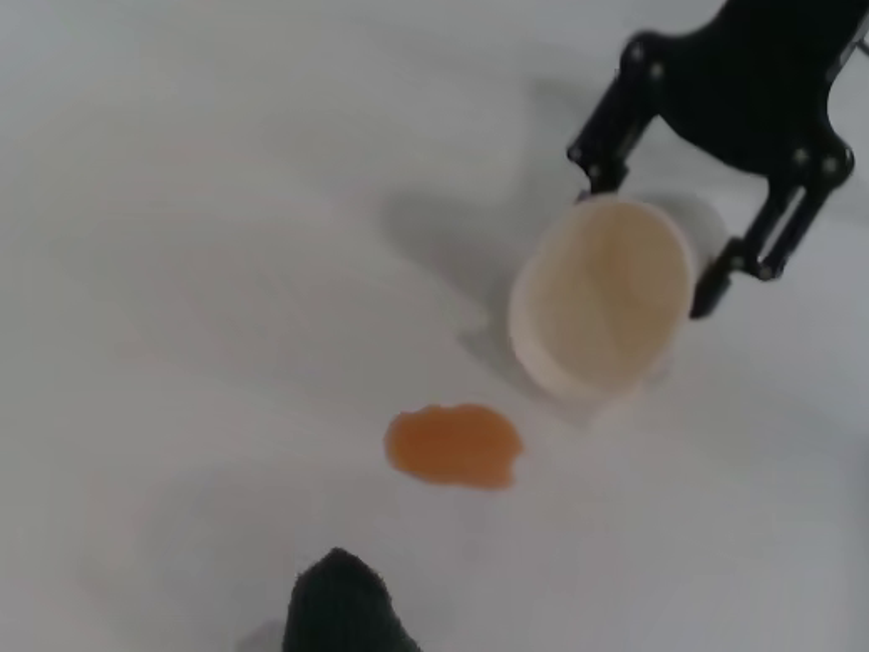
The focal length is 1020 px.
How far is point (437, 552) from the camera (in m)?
0.314
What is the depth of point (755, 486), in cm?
37.9
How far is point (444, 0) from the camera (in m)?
0.616
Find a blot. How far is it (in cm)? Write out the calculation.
Pixel: (451, 443)
Edge pixels: (385, 446), (523, 446)
Span in pixels = 523 − 385 = 138 px
Actual span ≈ 4.9 cm
Depth = focal length × actual span / span in pixels = 1020 × 4.9 / 138 = 36.2 cm
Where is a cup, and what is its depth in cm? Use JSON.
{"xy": [601, 297], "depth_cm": 38.8}
